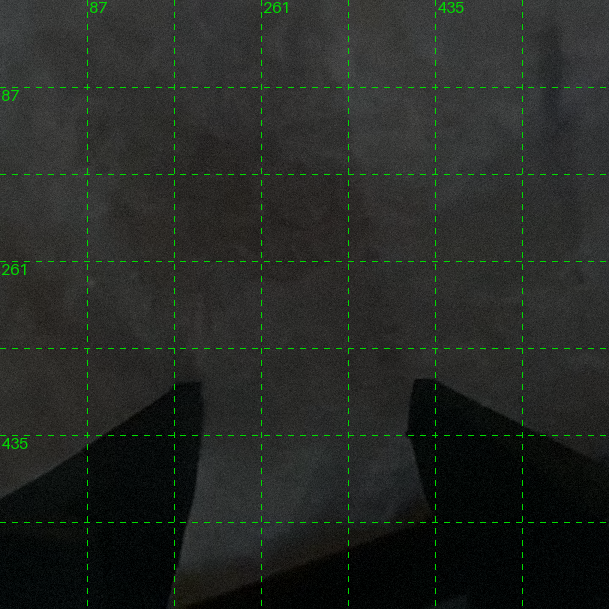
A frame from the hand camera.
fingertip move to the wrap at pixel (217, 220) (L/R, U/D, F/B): 0.6 inches to the left; 1.4 inches up; 0.1 inches forward
